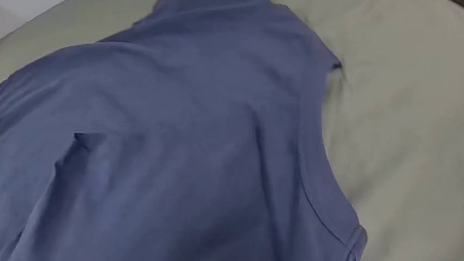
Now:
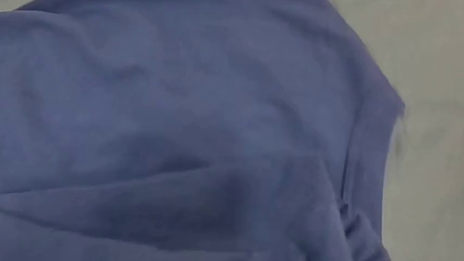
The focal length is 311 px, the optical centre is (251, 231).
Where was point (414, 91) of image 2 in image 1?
[352, 55]
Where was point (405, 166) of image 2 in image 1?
[343, 89]
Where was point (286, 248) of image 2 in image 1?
[276, 128]
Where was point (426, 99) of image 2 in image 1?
[360, 57]
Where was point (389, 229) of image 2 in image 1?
[333, 115]
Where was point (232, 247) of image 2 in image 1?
[248, 133]
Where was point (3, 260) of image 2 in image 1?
[115, 158]
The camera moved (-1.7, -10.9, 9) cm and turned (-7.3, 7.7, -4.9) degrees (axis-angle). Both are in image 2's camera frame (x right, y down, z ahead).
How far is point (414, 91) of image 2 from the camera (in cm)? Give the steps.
In image 1: (352, 55)
Lens distortion: too large to triangulate
Depth by eye ≈ 15.2 cm
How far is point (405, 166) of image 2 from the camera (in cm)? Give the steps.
In image 1: (343, 89)
Lens distortion: too large to triangulate
Depth by eye ≈ 13.3 cm
